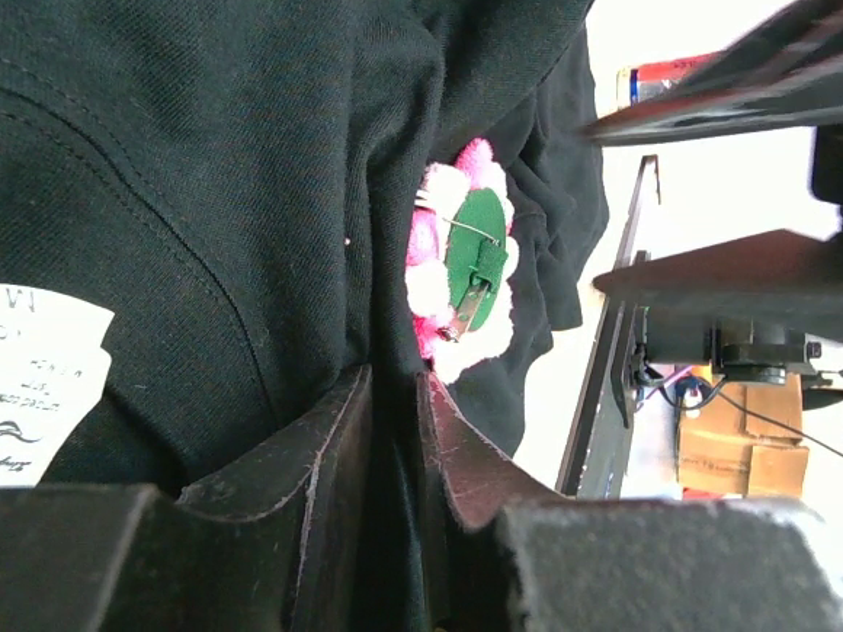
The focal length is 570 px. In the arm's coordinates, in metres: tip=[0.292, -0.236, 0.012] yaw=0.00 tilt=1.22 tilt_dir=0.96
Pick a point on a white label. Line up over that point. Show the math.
White label: pixel (15, 371)
Spot straight below the gripper: (390, 381)
Offset right in the image ≈ -0.086 m
Offset up in the image ≈ 0.010 m
Image right, in the arm's axes = (cos(yaw), sin(yaw)) = (cos(0.00), sin(0.00)) = (1.000, 0.000)
Image up, in the arm's axes = (-sin(yaw), cos(yaw)) = (0.000, 1.000)
Move = offset right × image right + offset up × image up = -0.086 × (1.000, 0.000) + 0.010 × (0.000, 1.000) = (-0.086, 0.010) m
Goal = tip + move = (0.292, -0.236) + (-0.086, 0.010) = (0.206, -0.226) m
Distance to move = √((-0.086)² + 0.010²) = 0.087 m
Lined up before the move (within 0.02 m)? 0.087 ≥ 0.02, so no
